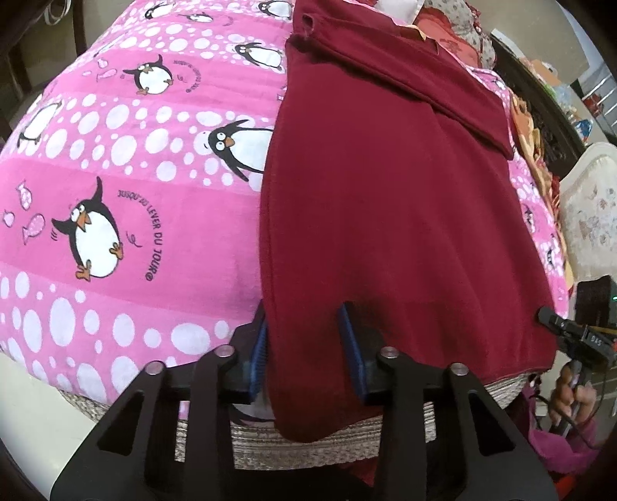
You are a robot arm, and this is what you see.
### How far away from the viewer does the pink blanket at (116,216) sit? Round it. Don't use digits.
ten centimetres

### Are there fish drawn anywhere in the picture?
Yes, there are.

### How far off is the point at (309,447) from whoever took this picture? Round it. Don't use digits.
eleven centimetres

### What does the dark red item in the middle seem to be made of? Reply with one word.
Fabric

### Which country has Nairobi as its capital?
Nairobi is the capital of Kenya.

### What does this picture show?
A dark red piece of clothing or cloth lies on a pink cover printed with penguins and white dots, with black gripper fingers in front of it.

